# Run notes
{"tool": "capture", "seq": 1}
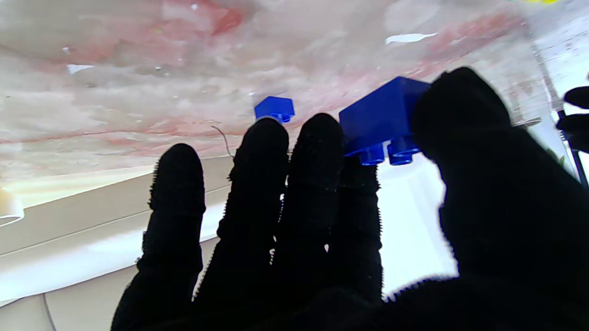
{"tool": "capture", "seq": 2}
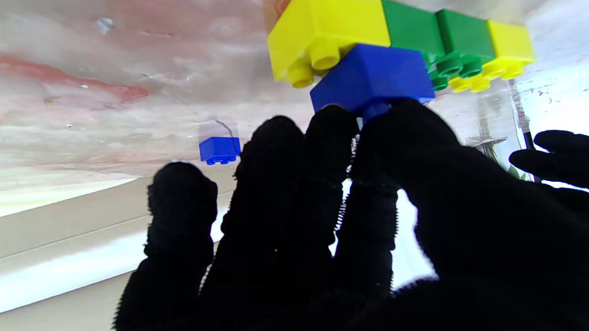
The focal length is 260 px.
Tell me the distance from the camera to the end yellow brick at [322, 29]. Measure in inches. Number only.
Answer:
3.1
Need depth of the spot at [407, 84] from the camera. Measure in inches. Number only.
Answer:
3.7
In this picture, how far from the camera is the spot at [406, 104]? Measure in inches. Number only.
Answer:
3.3
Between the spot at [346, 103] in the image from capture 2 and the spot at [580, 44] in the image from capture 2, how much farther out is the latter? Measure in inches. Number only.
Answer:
2.8
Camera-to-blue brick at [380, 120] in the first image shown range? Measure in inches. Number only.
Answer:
3.9
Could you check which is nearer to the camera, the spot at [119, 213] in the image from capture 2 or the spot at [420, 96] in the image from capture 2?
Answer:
spot at [420, 96] in the image from capture 2
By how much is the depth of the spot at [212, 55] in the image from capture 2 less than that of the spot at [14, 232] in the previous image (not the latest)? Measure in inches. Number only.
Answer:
9.9
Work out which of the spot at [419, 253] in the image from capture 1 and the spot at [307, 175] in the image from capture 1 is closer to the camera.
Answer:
spot at [307, 175] in the image from capture 1
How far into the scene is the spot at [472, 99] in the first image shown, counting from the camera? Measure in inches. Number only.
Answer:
3.0
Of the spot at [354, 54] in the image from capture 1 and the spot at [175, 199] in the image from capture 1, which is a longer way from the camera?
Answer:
spot at [354, 54] in the image from capture 1
